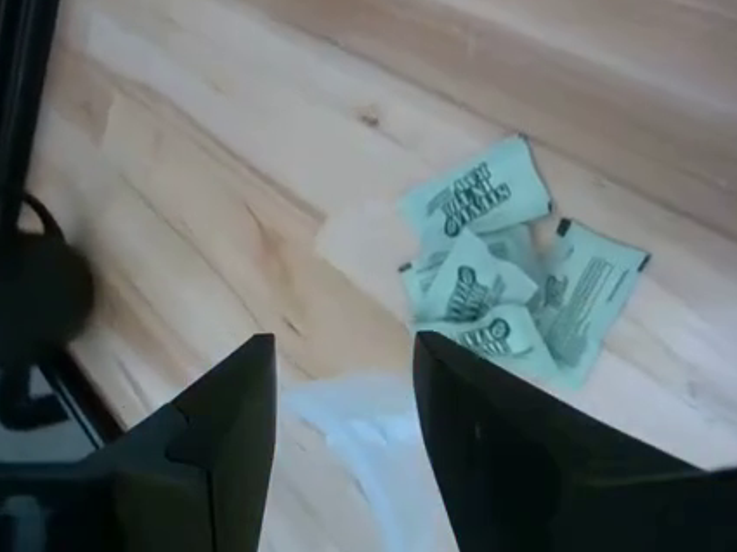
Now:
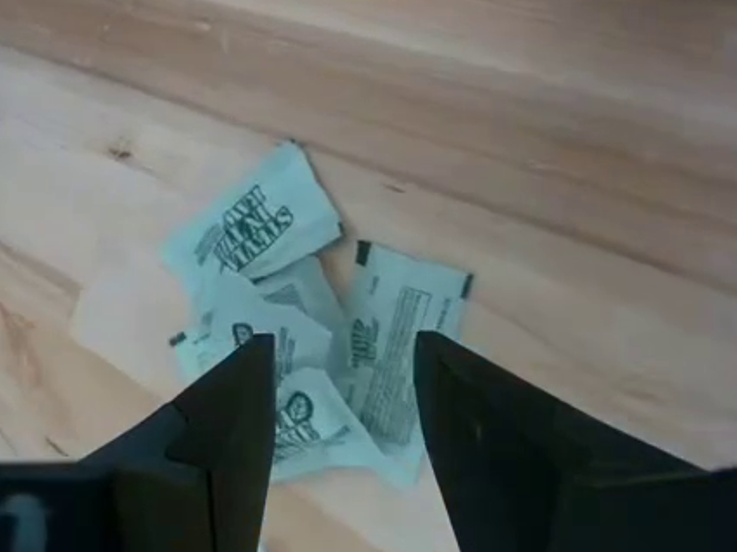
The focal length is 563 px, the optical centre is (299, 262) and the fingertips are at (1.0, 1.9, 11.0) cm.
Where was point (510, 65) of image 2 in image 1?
[716, 102]
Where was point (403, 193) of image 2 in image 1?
[605, 188]
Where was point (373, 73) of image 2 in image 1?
[598, 91]
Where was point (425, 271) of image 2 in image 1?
[612, 248]
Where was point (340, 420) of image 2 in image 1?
[529, 342]
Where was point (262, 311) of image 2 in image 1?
[485, 260]
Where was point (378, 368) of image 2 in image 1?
[562, 310]
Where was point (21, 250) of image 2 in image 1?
[278, 182]
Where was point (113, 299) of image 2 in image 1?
[353, 230]
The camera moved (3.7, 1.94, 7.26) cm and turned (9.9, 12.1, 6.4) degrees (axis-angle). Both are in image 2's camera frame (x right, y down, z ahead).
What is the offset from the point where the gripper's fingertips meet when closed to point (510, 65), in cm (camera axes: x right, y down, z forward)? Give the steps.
Same point in image 1: (716, 102)
Lens distortion: small
With the camera's turn undone = (716, 102) rotated by (-9.9, -12.1, -6.4) degrees = (532, 183)
Disparity in y = 183 - 65 = 118 px
Pixels from centre = 183 - 262 = -79 px
Depth = (focal length * move down - pixels from centre * move ahead) / disparity = (563 * 1.94 - (-79) * 7.26) / 118 = (1092.22 - (-573.54)) / 118 = 1665.76 / 118 = 14.1 cm
Right of the camera = (x - centre x) * depth / focal length = (510 - 299) * 14.1 / 563 = 5.3 cm
Down from the camera = (y - centre y) * depth / focal length = (65 - 262) * 14.1 / 563 = -4.9 cm
From the fingertips = (right, down, depth) - fingertips = (5.3, -4.9, 14.1) - (1.0, 1.9, 11.0) = (4.3, -6.8, 3.1) cm
Would the fingertips close on that exact spot? no
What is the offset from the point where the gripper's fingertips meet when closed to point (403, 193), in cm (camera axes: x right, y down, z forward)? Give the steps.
Same point in image 1: (605, 188)
Lens distortion: small
With the camera's turn undone = (605, 188) rotated by (-9.9, -12.1, -6.4) degrees = (459, 264)
Disparity in y = 264 - 193 = 71 px
Pixels from centre = 264 - 262 = 2 px
Depth = (focal length * move down - pixels from centre * move ahead) / disparity = (563 * 1.94 - 2 * 7.26) / 71 = (1092.22 - 14.52) / 71 = 1077.7 / 71 = 15.2 cm
Right of the camera = (x - centre x) * depth / focal length = (403 - 299) * 15.2 / 563 = 2.8 cm
Down from the camera = (y - centre y) * depth / focal length = (193 - 262) * 15.2 / 563 = -1.9 cm
From the fingertips = (right, down, depth) - fingertips = (2.8, -1.9, 15.2) - (1.0, 1.9, 11.0) = (1.8, -3.8, 4.2) cm
Would the fingertips close on that exact spot? no
